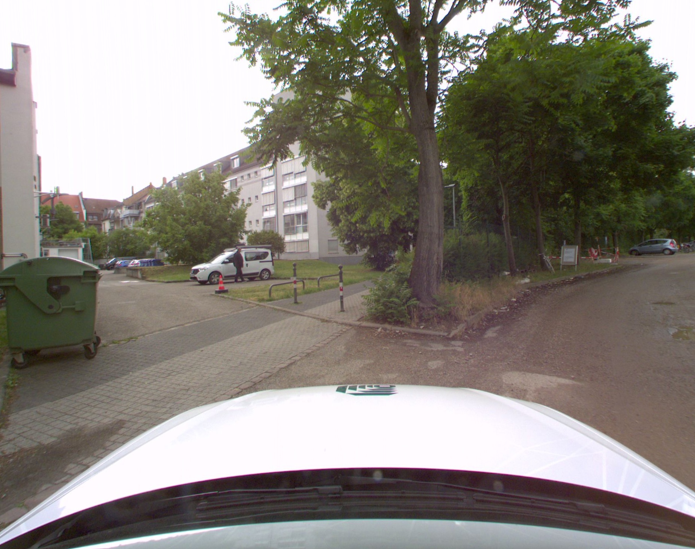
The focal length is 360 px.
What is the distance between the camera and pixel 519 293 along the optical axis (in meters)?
8.98

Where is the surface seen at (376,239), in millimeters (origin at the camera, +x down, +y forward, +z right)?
(-2417, 24989, 2029)

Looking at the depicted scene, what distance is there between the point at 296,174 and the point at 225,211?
14282mm

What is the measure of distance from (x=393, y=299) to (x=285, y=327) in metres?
2.16

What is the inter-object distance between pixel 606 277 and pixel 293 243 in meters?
32.2

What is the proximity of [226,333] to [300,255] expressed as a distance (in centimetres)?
3424

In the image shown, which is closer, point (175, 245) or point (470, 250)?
point (470, 250)

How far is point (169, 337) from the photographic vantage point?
6590mm

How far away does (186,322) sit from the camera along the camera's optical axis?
8.00 m

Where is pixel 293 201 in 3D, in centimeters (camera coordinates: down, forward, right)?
(-900, 4501, -663)

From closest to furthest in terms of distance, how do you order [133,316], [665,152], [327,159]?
1. [327,159]
2. [133,316]
3. [665,152]

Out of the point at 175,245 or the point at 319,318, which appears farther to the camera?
the point at 175,245

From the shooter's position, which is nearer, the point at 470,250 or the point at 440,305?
the point at 440,305

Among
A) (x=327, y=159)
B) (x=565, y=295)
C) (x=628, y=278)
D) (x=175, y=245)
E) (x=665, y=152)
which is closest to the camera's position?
(x=327, y=159)

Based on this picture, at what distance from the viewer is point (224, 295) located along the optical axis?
12.1 m

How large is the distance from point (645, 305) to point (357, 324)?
6.42 metres

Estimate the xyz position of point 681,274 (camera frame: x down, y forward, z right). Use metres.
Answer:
(-0.02, 13.39, 12.70)

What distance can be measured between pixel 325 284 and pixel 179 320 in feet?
21.6

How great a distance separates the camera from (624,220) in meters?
33.1

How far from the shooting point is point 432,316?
21.9 ft

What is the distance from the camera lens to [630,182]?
59.8 feet

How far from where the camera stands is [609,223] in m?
30.2

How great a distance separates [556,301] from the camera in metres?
8.68
